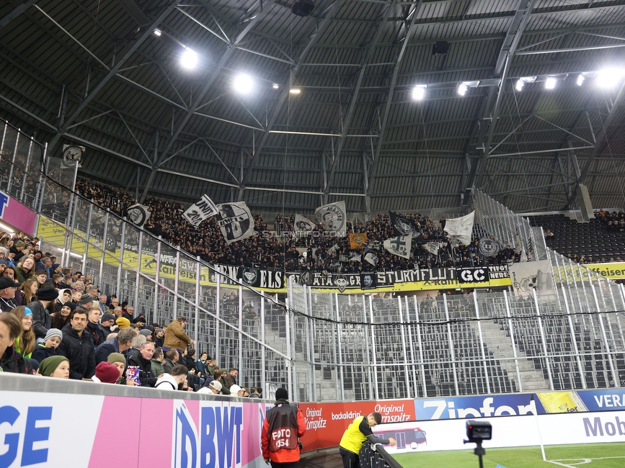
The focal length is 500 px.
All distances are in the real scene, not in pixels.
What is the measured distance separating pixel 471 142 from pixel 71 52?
24.6 m

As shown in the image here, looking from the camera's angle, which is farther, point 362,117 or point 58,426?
point 362,117

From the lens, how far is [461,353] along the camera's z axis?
16771 millimetres

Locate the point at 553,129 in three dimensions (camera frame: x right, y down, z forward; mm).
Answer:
(15948, -6954, 33665)

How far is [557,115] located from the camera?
1298 inches

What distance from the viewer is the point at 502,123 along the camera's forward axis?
33075mm

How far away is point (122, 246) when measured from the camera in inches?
476

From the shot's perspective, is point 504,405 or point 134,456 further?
point 504,405

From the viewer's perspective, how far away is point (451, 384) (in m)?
16.4

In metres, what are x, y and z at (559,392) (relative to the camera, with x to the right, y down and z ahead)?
(7.84, 5.06, 16.16)

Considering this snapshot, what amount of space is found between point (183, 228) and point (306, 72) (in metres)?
11.0

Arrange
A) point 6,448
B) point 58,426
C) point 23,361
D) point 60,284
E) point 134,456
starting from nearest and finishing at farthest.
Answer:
1. point 6,448
2. point 58,426
3. point 134,456
4. point 23,361
5. point 60,284

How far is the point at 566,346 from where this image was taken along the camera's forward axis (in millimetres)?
17034

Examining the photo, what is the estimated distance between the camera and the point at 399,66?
27.0 meters

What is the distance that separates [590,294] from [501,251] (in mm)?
11153

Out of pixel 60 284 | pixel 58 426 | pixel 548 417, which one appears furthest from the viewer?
pixel 548 417

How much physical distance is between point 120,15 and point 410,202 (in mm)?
22852

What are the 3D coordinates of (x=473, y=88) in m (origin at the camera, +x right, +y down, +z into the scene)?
(9.49, -8.58, 29.89)

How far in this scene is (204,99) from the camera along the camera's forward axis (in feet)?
85.9

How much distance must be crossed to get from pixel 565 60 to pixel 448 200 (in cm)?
1164

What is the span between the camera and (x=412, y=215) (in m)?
35.6

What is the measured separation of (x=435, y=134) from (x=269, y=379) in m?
25.2

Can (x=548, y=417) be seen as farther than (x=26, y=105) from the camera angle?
No
